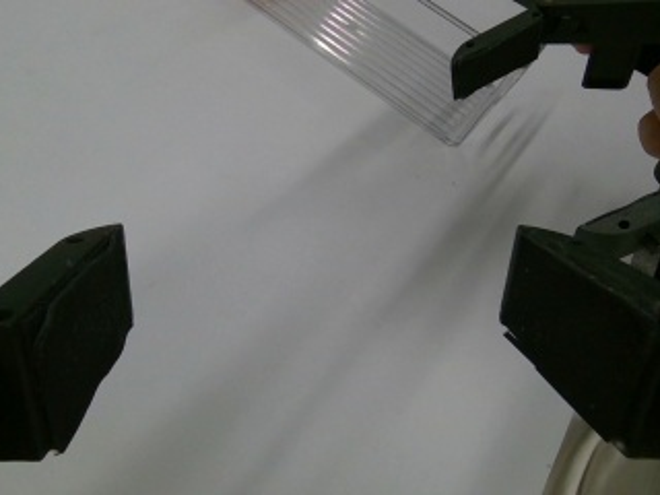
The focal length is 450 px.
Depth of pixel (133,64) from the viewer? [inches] Roughly 11.0 in.
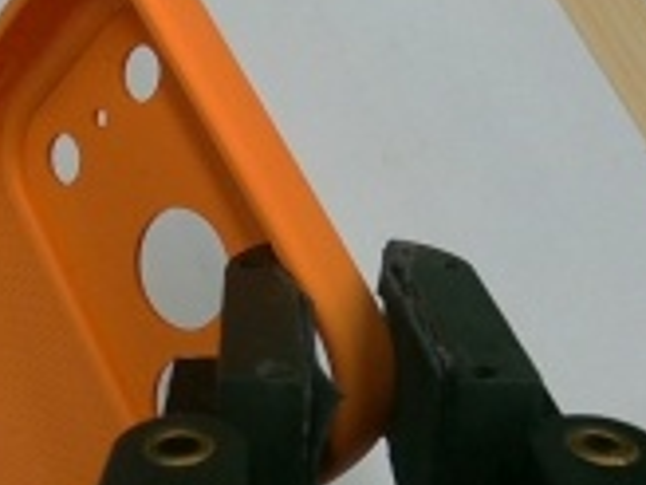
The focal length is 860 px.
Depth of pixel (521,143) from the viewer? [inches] Roughly 15.1 in.
